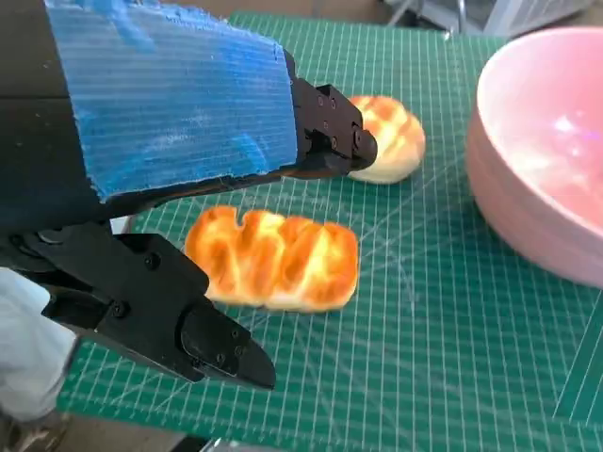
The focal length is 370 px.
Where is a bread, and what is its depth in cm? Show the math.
Position in the image: (275, 263)
Edges: (185, 248), (357, 273)
Apparent span = √((357 − 185)² + (273 − 248)²) = 174 px
True span ≈ 10.5 cm
Depth = focal length × true span ÷ apparent span = 370 × 10.5 ÷ 174 = 22.3 cm
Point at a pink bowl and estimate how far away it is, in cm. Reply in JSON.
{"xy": [534, 138], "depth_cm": 28.3}
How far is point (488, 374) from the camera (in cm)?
22.5
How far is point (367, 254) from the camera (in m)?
0.27
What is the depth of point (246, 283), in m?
0.22
